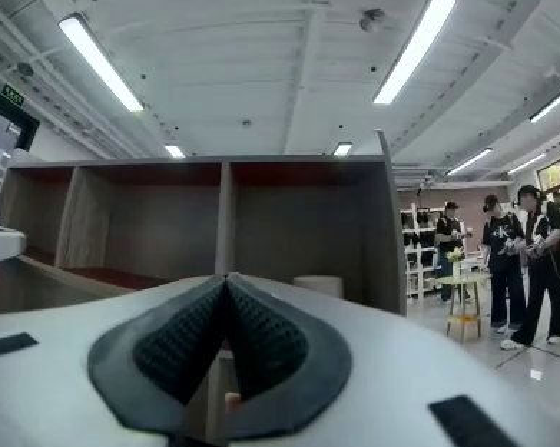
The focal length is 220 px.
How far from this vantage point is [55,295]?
1.233ft

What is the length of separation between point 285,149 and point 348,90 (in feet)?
4.924

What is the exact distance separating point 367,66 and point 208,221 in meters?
2.450

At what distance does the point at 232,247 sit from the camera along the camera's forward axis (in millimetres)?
373

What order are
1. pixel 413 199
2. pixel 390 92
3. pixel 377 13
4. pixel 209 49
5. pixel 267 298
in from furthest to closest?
pixel 413 199 > pixel 390 92 > pixel 209 49 > pixel 377 13 > pixel 267 298

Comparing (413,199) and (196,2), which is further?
(413,199)

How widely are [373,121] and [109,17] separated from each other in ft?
11.505

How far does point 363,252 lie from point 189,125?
3189 millimetres

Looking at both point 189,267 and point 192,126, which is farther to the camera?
point 192,126

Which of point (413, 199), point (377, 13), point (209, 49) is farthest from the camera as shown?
point (413, 199)

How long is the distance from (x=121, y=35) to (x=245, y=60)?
1281mm

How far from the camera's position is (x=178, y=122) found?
269.2 centimetres

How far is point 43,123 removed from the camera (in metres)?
1.882

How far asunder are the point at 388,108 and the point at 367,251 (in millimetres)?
3061

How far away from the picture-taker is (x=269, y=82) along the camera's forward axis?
2.082 meters

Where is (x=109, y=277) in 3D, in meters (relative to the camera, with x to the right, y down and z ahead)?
(-0.301, 0.117, 0.325)

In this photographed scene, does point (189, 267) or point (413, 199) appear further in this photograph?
point (413, 199)

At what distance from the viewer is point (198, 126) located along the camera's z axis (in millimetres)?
2851

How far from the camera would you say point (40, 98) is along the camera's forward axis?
1.515 meters

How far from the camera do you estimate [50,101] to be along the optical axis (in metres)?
1.673

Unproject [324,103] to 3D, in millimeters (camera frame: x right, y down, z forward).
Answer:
(631, -1488, 2524)

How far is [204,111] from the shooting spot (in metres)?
2.484

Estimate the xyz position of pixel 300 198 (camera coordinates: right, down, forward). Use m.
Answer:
(0.041, -0.049, 0.441)
